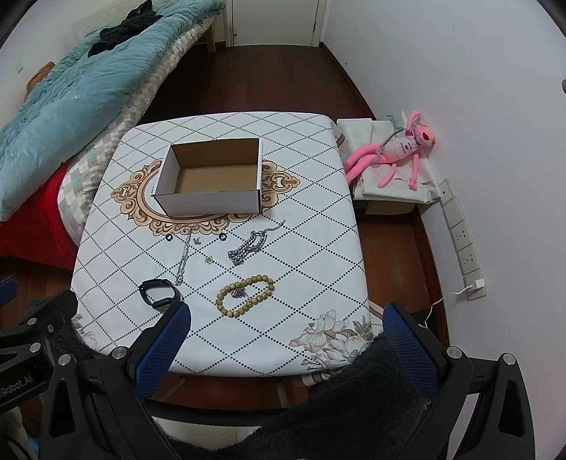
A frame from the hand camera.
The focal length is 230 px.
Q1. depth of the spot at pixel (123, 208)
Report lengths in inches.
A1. Approx. 15.5 inches.

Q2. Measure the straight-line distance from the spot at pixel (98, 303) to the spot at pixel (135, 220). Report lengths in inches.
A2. Approx. 7.1 inches.

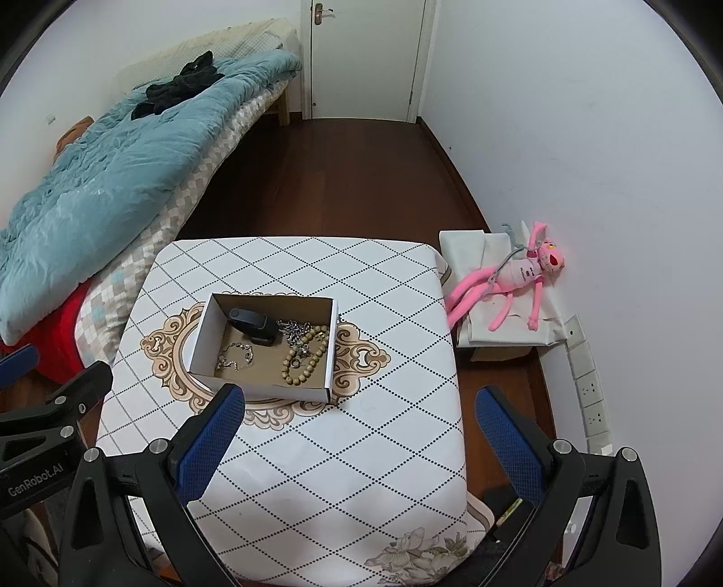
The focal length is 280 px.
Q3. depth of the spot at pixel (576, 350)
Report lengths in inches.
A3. Approx. 24.1 inches.

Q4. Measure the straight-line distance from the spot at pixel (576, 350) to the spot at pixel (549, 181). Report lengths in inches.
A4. Approx. 20.9 inches.

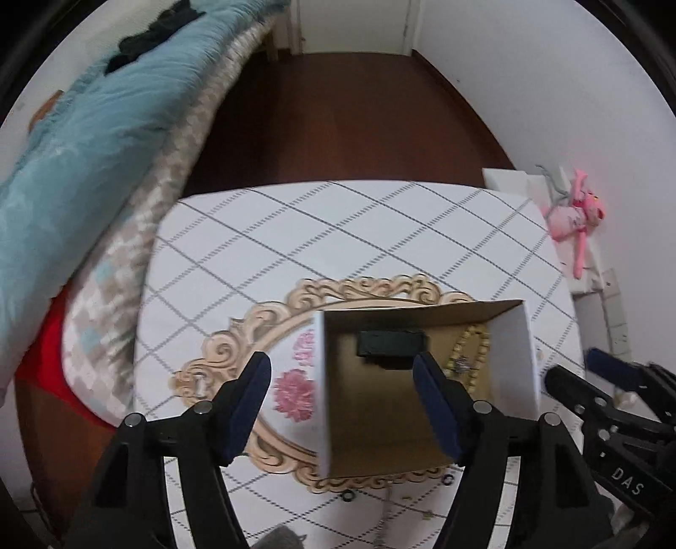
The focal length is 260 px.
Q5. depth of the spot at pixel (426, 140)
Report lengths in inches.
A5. Approx. 39.3 inches.

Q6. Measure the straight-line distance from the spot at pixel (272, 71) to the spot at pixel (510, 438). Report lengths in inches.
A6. Approx. 78.0 inches.

